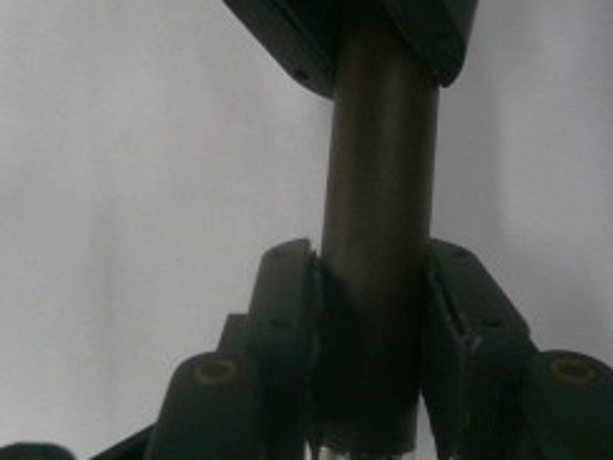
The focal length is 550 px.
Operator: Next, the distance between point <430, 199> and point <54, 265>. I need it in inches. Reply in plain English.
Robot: That's roughly 5.4 inches.
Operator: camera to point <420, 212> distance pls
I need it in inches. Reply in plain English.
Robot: Depth: 3.4 inches.
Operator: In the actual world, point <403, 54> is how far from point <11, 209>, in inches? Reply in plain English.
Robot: Looks like 6.2 inches.
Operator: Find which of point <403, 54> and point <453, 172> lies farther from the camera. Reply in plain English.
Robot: That's point <453, 172>.
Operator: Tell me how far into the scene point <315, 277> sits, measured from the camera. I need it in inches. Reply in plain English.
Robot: Roughly 3.5 inches.
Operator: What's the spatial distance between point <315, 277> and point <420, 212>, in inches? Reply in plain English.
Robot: roughly 0.8 inches
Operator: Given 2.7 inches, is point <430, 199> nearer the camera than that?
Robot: No.
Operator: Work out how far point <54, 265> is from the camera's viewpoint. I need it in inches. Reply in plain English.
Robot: The camera is 7.0 inches from point <54, 265>.
